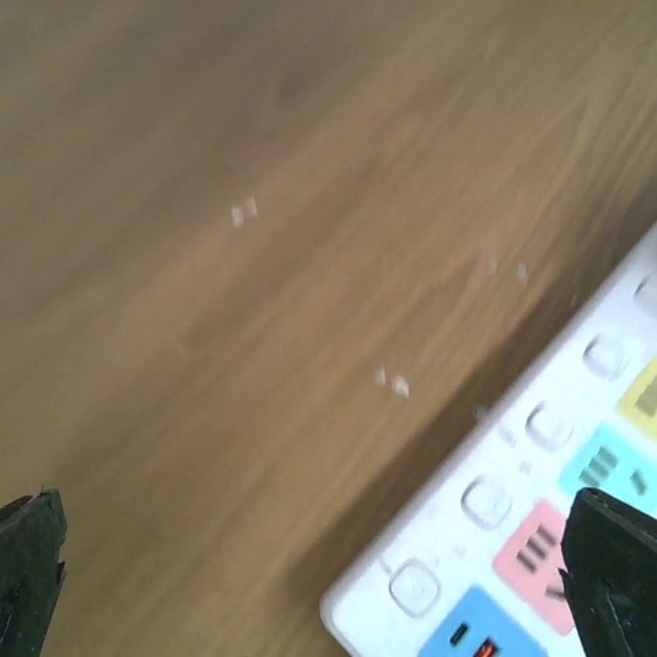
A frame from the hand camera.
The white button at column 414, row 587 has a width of 0.016 metres.
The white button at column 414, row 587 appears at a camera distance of 0.191 metres.
